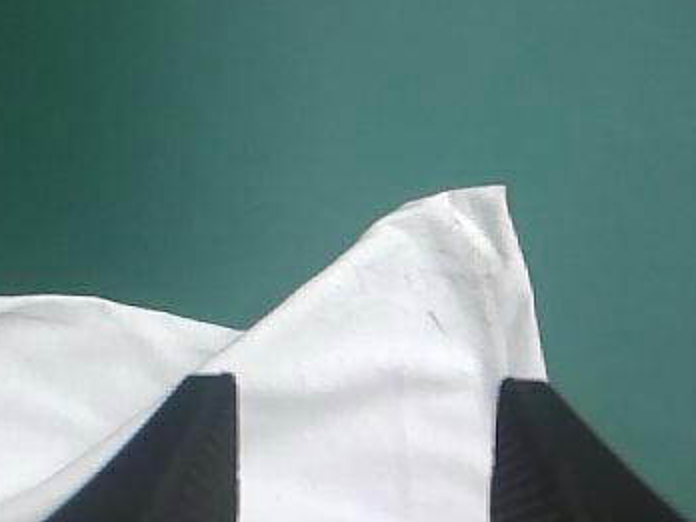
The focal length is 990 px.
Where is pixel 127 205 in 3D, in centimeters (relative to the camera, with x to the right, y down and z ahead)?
(-8.5, -2.2, 38.1)

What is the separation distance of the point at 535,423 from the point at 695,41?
0.314 meters

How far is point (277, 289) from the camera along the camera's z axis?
14.63 inches

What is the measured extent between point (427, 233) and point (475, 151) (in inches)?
1.48

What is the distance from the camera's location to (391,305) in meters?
0.366

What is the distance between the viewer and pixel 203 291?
1.224 ft

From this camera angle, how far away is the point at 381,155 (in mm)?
379

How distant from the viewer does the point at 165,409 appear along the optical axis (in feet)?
0.358

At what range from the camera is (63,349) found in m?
0.371

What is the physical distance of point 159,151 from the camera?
0.384m

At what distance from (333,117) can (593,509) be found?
304mm

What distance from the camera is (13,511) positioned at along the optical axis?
356 mm

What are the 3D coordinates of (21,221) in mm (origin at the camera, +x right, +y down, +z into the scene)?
(-126, -16, 382)

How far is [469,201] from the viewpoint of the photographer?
1.222 ft

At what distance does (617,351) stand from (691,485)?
5.1 centimetres

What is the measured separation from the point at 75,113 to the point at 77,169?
0.023m

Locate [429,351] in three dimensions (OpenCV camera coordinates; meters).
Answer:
(0.029, 0.033, 0.362)

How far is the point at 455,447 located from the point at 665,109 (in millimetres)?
151
